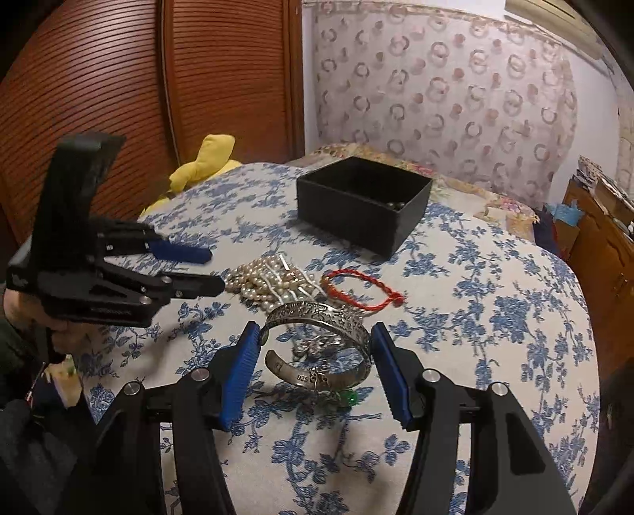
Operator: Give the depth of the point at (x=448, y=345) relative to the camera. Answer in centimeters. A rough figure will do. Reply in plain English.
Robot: The camera sees the point at (x=448, y=345) at a depth of 17 centimeters.
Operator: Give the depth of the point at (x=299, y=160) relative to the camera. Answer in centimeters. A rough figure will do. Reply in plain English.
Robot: The camera sees the point at (x=299, y=160) at a depth of 123 centimeters.
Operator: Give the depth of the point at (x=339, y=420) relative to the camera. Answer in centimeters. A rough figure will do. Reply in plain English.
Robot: The camera sees the point at (x=339, y=420) at a depth of 13 centimeters.
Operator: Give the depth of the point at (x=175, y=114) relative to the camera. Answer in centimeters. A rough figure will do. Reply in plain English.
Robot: The camera sees the point at (x=175, y=114) at a depth of 65 centimeters.
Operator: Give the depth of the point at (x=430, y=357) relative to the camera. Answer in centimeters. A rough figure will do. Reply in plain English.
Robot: The camera sees the point at (x=430, y=357) at a depth of 16 centimeters.
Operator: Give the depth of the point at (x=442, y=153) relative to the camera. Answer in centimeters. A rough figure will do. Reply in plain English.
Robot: The camera sees the point at (x=442, y=153) at a depth of 167 centimeters.
